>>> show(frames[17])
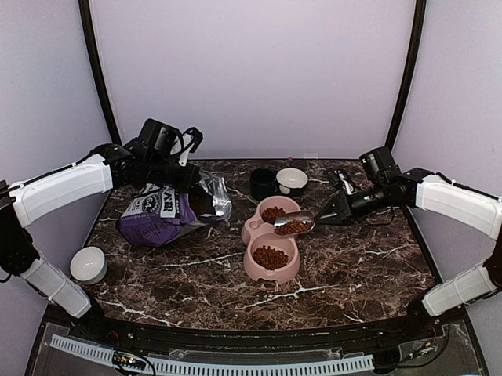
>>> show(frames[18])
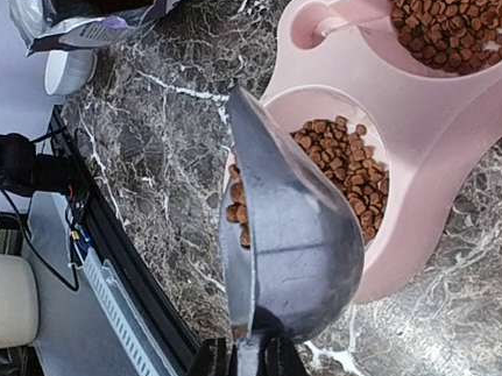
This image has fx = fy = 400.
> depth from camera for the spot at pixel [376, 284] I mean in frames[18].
~22.2 centimetres
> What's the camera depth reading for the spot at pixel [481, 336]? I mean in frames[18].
~20.2 centimetres
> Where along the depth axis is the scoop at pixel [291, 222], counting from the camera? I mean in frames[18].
~9.5 centimetres
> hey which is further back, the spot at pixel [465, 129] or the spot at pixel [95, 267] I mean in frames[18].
the spot at pixel [95, 267]
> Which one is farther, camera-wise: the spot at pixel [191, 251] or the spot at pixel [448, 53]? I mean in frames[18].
the spot at pixel [191, 251]
